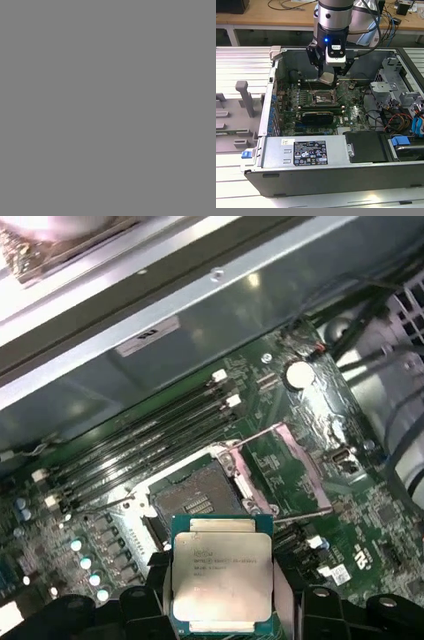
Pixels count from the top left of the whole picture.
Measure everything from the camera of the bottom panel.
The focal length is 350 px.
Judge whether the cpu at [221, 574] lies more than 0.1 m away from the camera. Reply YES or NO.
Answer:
YES
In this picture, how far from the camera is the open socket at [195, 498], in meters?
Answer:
0.260 m
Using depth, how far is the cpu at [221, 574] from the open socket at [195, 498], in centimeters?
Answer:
11.4 cm
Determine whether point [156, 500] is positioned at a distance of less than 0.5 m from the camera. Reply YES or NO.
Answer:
YES
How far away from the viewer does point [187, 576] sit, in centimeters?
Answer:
14.8 cm
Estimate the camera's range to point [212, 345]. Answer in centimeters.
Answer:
22.9 cm
